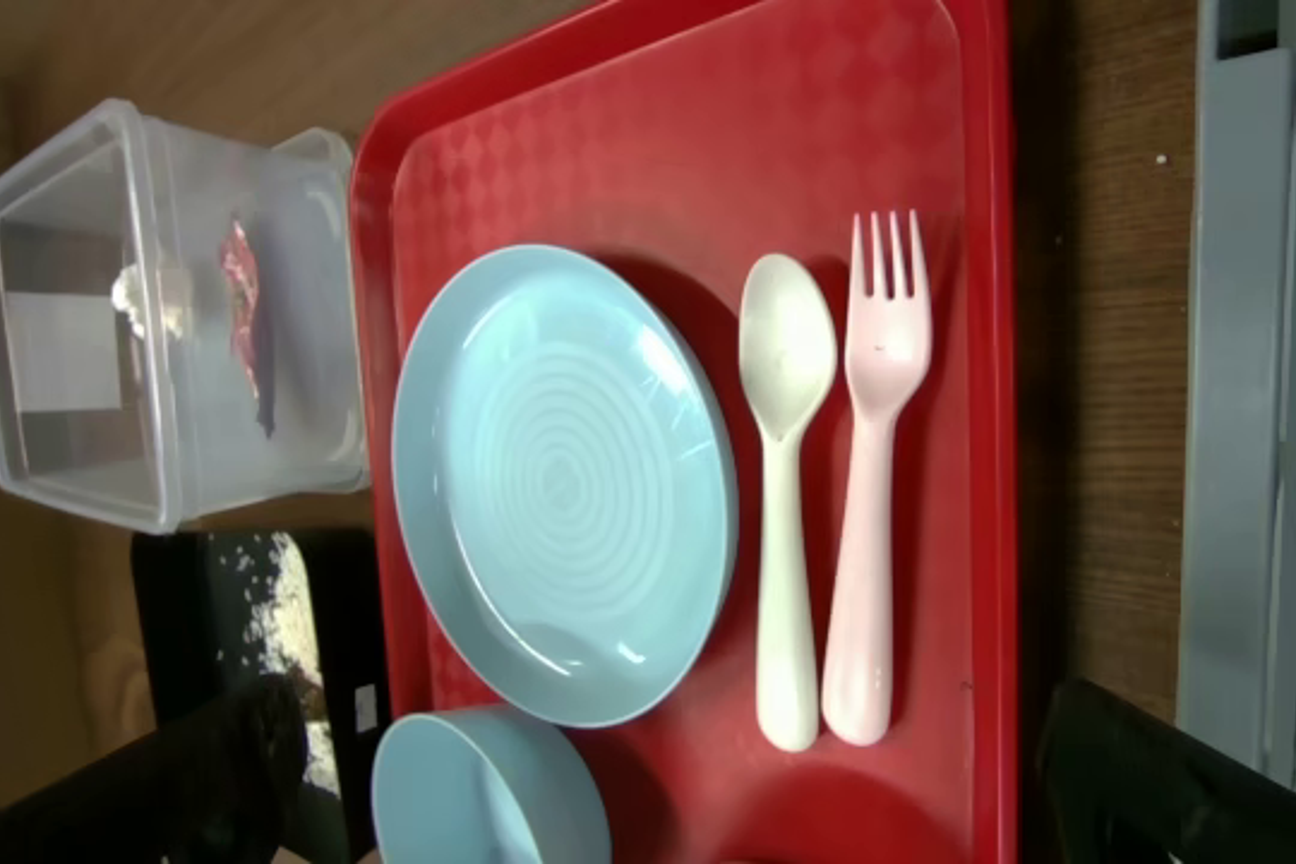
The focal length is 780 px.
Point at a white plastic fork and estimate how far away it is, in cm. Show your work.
Pixel: (886, 356)
Endpoints: (862, 745), (896, 216)
Size in pixels = sqrt((896 - 862)^2 + (745 - 216)^2) = 530 px
Physical size ≈ 15.5 cm
Distance from the camera = focal length * physical size / size in pixels = 780 * 15.5 / 530 = 22.8 cm
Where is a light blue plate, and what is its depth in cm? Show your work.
Pixel: (562, 440)
Endpoints: (565, 250), (565, 723)
Size in pixels = 723 - 250 = 473 px
Physical size ≈ 18.0 cm
Distance from the camera = focal length * physical size / size in pixels = 780 * 18.0 / 473 = 29.7 cm
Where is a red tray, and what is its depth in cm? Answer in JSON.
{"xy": [673, 140], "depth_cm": 26.5}
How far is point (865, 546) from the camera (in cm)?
22.7
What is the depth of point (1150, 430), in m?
0.189
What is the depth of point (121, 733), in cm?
74.4
